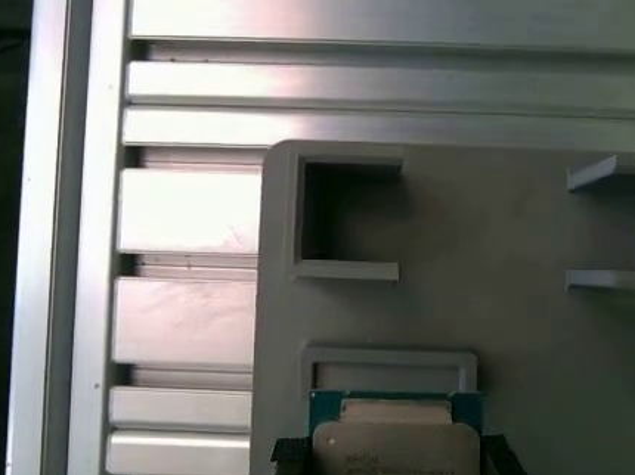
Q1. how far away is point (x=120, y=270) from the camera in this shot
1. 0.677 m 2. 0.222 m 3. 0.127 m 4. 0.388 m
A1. 2

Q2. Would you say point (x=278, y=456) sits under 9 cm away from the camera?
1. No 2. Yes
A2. 1

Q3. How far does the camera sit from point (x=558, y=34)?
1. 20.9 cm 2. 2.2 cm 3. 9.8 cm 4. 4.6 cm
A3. 1

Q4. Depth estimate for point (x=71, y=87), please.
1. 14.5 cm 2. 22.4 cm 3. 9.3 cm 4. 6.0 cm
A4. 2

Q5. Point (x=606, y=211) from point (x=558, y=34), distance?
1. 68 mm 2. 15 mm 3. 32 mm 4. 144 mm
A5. 1

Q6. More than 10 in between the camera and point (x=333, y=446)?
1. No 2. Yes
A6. 1

